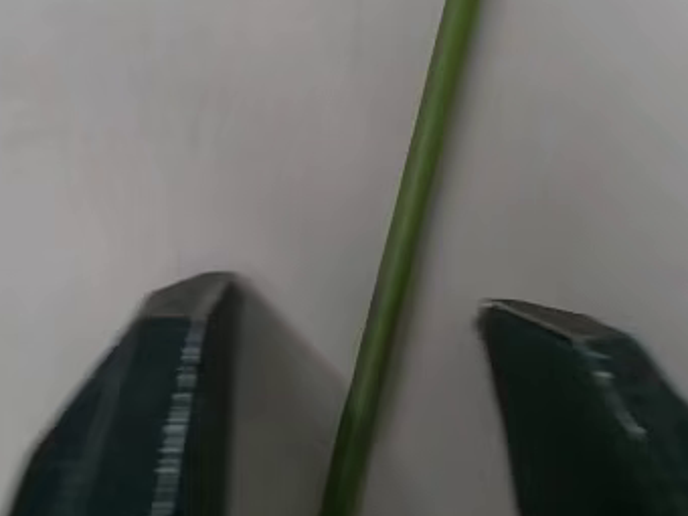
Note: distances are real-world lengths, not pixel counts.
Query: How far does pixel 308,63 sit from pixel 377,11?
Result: about 1.2 cm
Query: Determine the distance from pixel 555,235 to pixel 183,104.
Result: about 5.2 cm
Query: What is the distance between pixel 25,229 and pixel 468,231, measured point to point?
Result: about 5.9 cm
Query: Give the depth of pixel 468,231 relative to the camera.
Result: about 10.3 cm
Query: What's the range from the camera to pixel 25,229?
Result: about 10.5 cm
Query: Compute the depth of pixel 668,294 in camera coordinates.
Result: about 10.5 cm
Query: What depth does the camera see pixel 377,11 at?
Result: about 10.7 cm
